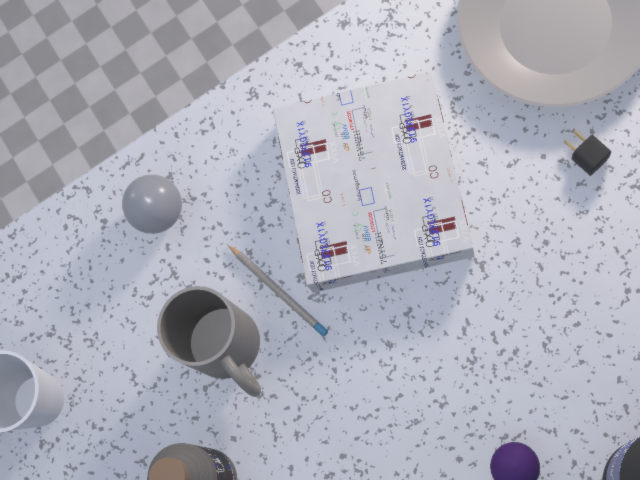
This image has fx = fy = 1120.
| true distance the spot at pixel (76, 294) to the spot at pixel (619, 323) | 20 in |
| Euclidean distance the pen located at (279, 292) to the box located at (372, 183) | 5 in |
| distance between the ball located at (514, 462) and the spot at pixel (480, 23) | 16 in |
